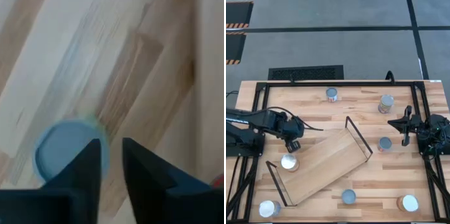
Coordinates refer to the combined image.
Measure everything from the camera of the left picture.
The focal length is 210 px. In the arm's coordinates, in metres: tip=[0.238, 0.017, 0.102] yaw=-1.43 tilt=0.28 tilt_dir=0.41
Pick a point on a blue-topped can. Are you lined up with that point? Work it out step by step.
Blue-topped can: pixel (64, 156)
Where the gripper would land: (109, 118)
Offset right in the image ≈ -0.040 m
Offset up in the image ≈ -0.029 m
Image right, in the arm's axes = (cos(yaw), sin(yaw)) = (cos(-1.43), sin(-1.43)) = (0.140, -0.990)
Image up, in the arm's axes = (-sin(yaw), cos(yaw)) = (0.990, 0.140)
Move = offset right × image right + offset up × image up = -0.040 × (0.140, -0.990) + (-0.029) × (0.990, 0.140) = (-0.034, 0.036) m
Target = tip + move = (0.238, 0.017) + (-0.034, 0.036) = (0.204, 0.053) m
Distance to move = √((-0.034)² + 0.036²) = 0.050 m
Lined up (within 0.02 m)? 0.050 ≥ 0.02, so no
